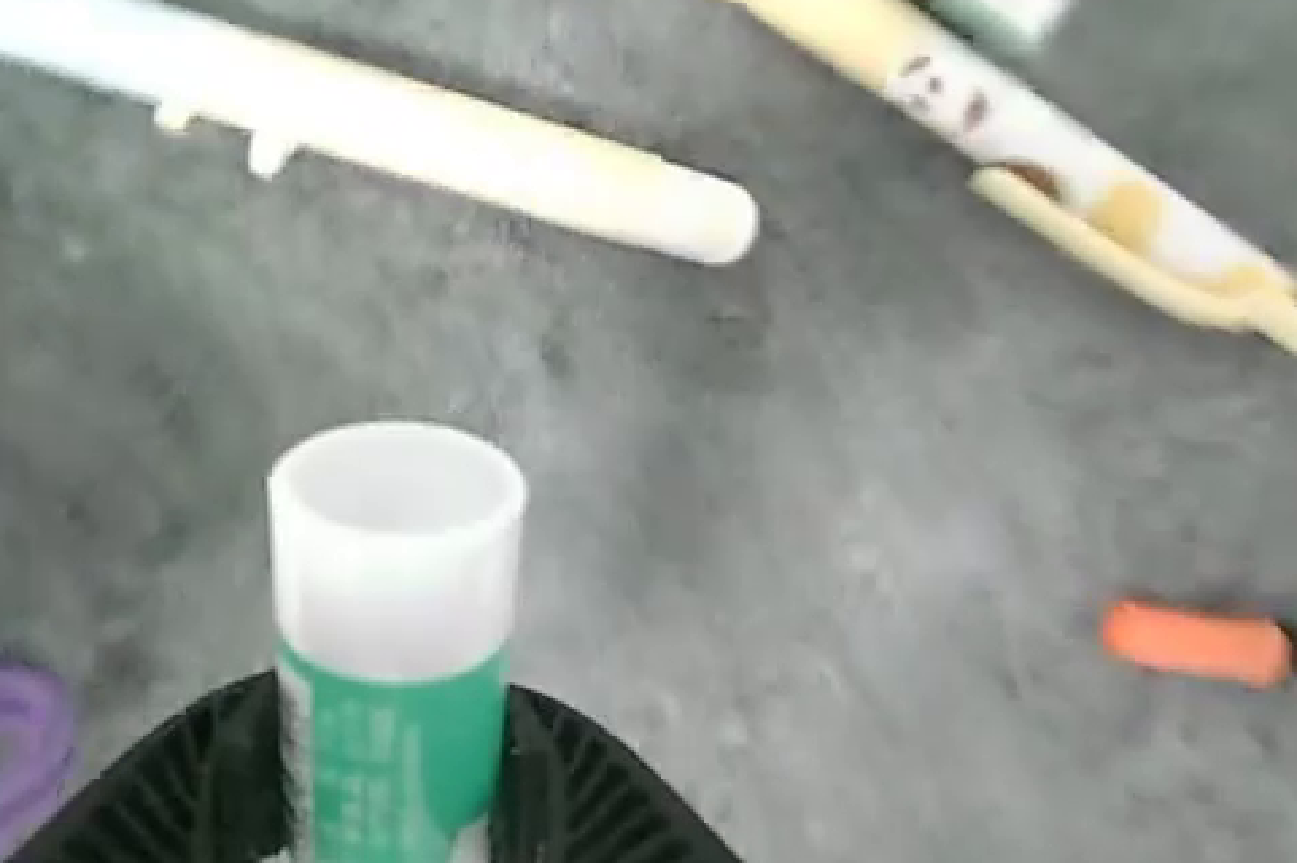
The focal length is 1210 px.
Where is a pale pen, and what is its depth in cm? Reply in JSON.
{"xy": [200, 76], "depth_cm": 15.9}
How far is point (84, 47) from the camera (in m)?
0.16
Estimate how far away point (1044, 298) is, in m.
0.18
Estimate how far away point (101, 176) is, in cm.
17.3
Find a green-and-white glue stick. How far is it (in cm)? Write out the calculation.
Location: (384, 710)
Endpoints: (287, 794), (492, 794)
Apparent size = 492 - 287 = 205 px
Physical size: about 2.0 cm
Distance = focal length * physical size / apparent size = 1210 * 2.0 / 205 = 11.8 cm
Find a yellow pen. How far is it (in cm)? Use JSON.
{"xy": [931, 103], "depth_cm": 16.2}
